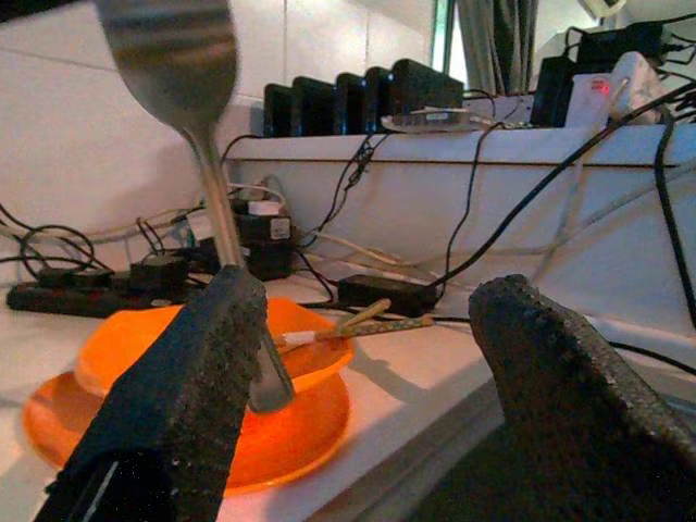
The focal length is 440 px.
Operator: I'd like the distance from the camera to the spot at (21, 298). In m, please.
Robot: I'd estimate 0.555 meters.
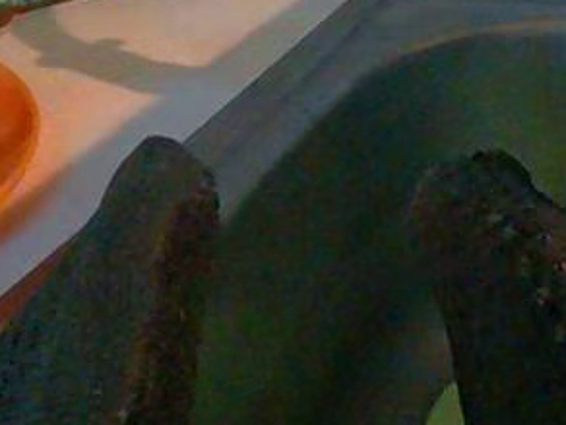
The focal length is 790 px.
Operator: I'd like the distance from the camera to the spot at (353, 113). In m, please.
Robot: I'd estimate 0.315 meters.
